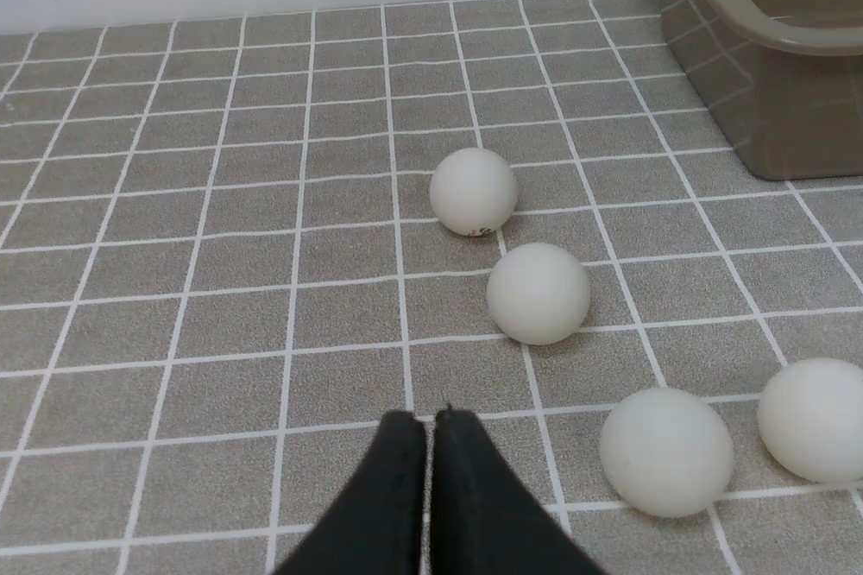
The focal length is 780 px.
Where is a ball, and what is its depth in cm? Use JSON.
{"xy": [824, 407], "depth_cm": 24.3}
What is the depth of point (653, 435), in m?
0.24
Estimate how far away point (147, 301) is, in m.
0.34
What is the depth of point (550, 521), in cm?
8.4
